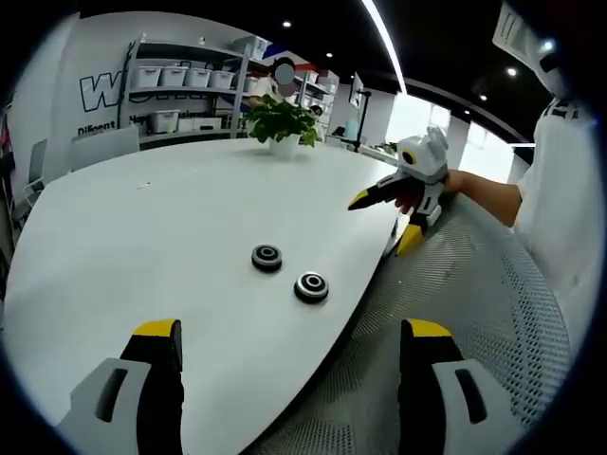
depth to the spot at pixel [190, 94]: 1.832 m
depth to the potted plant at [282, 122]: 0.808 m
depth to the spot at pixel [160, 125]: 1.578 m
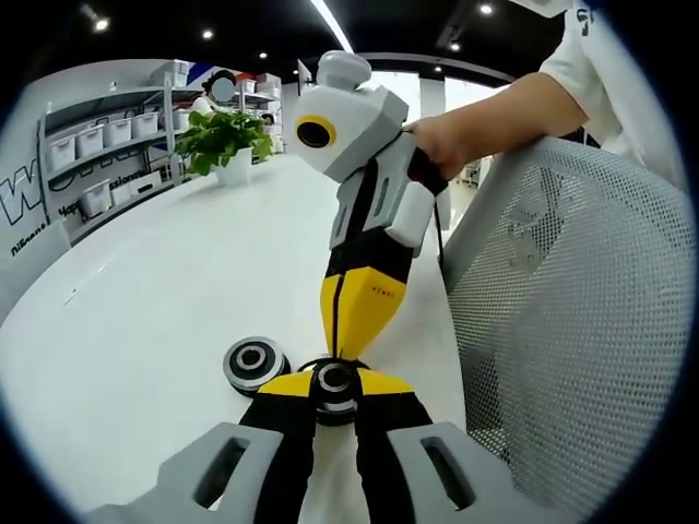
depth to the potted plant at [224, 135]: 0.589 m
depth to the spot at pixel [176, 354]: 0.144 m
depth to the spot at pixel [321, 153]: 0.147 m
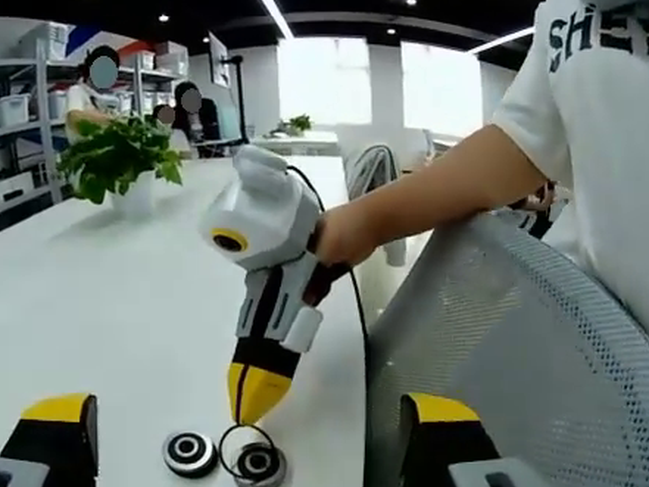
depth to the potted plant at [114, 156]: 0.647 m
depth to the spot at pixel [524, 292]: 0.198 m
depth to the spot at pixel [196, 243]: 0.598 m
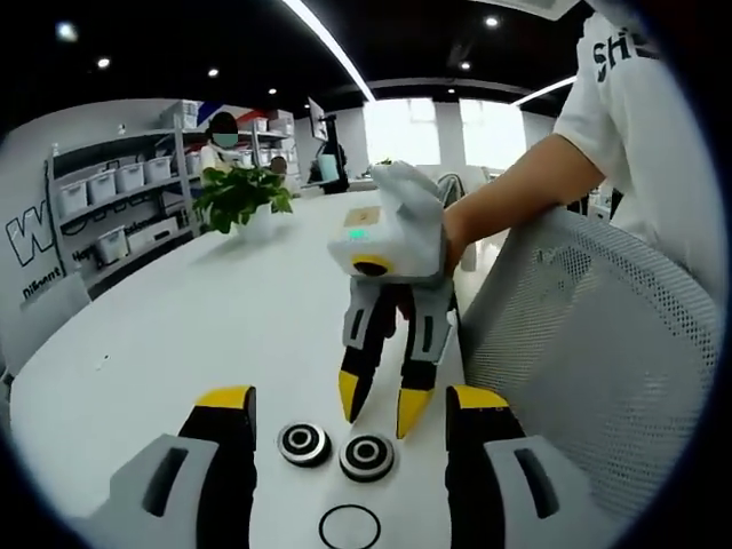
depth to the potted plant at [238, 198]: 0.687 m
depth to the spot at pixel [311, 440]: 0.158 m
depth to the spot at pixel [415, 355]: 0.170 m
